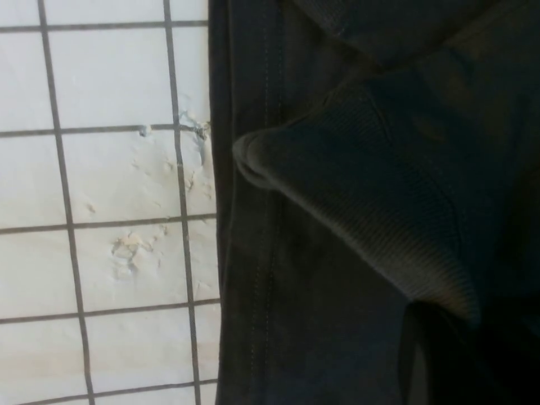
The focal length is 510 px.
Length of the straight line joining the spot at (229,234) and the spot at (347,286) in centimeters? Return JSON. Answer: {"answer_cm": 5.9}
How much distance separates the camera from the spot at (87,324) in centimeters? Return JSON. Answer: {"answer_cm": 22.1}
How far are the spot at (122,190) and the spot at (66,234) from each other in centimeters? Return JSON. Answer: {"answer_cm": 3.0}
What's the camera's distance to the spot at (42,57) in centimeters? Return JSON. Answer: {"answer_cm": 19.8}
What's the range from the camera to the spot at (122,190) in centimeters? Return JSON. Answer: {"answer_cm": 21.2}
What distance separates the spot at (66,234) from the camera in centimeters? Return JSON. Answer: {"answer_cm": 21.3}
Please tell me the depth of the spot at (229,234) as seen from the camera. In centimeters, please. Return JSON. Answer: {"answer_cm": 21.8}
